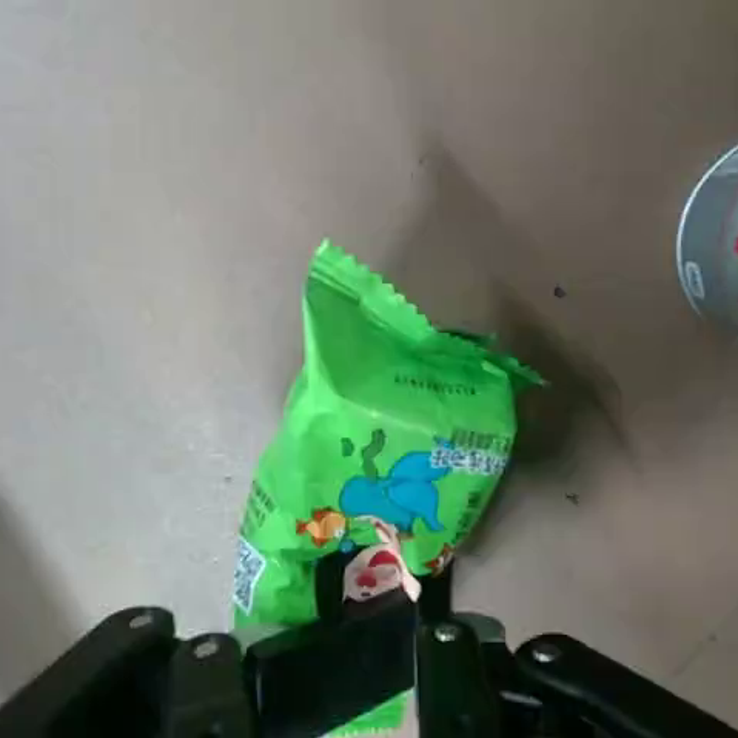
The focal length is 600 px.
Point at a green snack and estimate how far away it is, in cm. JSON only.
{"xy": [384, 461], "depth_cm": 11.9}
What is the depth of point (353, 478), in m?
0.119
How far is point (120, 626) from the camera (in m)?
0.106
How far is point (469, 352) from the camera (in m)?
0.131
